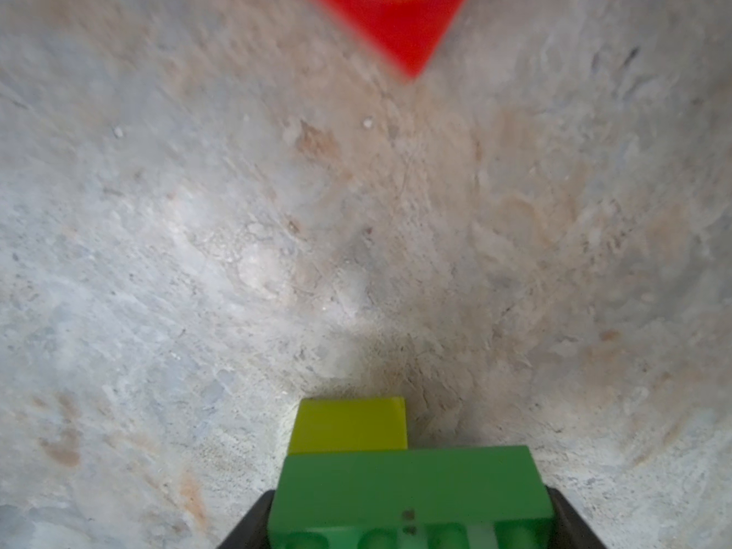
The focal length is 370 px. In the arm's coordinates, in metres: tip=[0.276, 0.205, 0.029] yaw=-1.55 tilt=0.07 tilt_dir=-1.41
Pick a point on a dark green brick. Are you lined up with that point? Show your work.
Dark green brick: pixel (409, 493)
Going straight down, the gripper lands at: (405, 506)
Gap right in the picture: about 0.000 m
Gap up in the picture: about 0.015 m
Picture right, in the arm's axes = (cos(yaw), sin(yaw)) = (cos(-1.55), sin(-1.55)) = (0.021, -1.000)
Picture up, in the arm's axes = (-sin(yaw), cos(yaw)) = (1.000, 0.021)
Move = gap right * picture right + gap up * picture up = 0.000 * (0.021, -1.000) + 0.015 * (1.000, 0.021) = (0.015, 0.000) m
Target = tip + move = (0.276, 0.205) + (0.015, 0.000) = (0.291, 0.205) m
Distance to move = sqrt(0.015^2 + 0.000^2) = 0.015 m
Lined up (within 0.02 m)? 0.015 < 0.02, so yes
